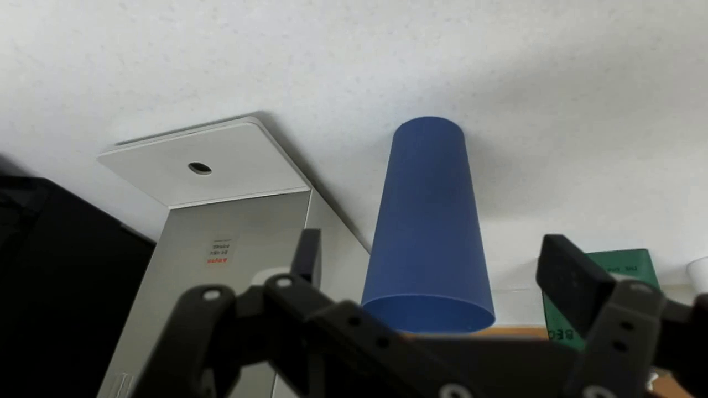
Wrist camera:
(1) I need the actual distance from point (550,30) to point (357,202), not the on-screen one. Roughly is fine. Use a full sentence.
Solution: The Euclidean distance from point (550,30) to point (357,202) measures 25 centimeters.
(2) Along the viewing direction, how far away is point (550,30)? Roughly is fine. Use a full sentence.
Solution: From where the picture was taken, point (550,30) is about 25 centimeters away.
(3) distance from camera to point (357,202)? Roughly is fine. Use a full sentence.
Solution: Point (357,202) has a depth from the camera of 44 centimeters.
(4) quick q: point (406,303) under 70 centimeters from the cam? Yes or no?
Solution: yes
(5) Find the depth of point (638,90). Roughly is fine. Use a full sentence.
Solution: From where the picture was taken, point (638,90) is about 28 centimeters away.
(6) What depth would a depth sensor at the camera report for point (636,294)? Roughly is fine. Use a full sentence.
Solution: Point (636,294) lies at roughly 11 centimeters from the camera.
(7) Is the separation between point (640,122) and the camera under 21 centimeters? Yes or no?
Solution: no
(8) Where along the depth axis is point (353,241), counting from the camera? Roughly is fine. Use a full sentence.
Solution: Along the camera's viewing axis, point (353,241) is 48 centimeters out.
